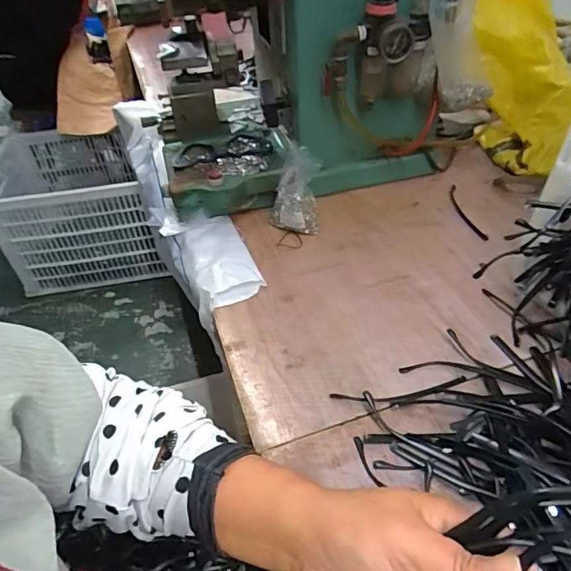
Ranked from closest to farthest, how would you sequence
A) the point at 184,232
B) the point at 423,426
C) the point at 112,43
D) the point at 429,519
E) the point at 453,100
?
the point at 429,519, the point at 423,426, the point at 453,100, the point at 184,232, the point at 112,43

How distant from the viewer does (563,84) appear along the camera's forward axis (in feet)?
2.411

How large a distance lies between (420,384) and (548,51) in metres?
0.588

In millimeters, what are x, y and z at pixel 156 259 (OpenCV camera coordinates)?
(-453, -92, 1672)

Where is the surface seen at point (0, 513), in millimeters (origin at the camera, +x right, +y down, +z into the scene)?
(-128, 102, 213)

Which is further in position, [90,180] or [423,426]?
[90,180]

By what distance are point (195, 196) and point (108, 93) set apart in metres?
1.194

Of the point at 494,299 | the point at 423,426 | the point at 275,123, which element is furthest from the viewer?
the point at 275,123

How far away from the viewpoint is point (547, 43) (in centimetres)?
73.1

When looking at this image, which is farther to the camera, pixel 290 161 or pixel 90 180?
pixel 90 180

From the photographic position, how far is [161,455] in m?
0.296

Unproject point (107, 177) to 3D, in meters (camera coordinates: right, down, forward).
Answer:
(-0.740, -0.449, 1.970)

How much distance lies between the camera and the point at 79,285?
172.5 cm

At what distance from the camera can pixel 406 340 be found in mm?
532

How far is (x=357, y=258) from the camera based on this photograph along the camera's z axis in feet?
2.104

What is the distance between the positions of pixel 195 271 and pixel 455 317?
1.100 ft

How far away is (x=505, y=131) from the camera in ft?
2.702

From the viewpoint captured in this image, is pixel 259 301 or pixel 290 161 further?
pixel 290 161

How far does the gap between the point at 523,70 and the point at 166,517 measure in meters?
0.804

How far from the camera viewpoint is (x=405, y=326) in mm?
546

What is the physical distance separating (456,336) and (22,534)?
0.433 metres

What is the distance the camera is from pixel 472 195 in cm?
73.3

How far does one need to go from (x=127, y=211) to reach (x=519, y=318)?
1.274 metres
